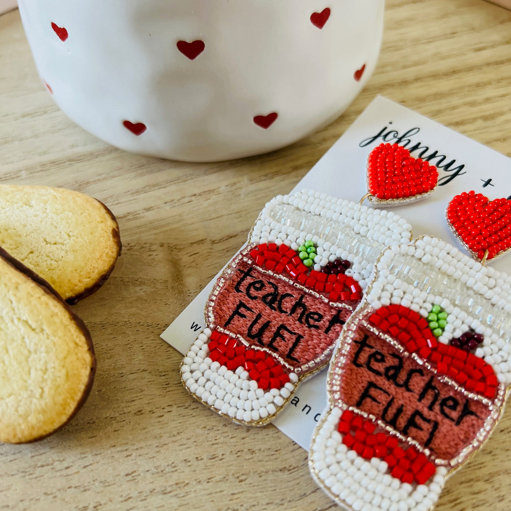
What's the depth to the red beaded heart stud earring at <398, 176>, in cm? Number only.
18.3

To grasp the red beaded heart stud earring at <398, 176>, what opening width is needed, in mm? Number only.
17

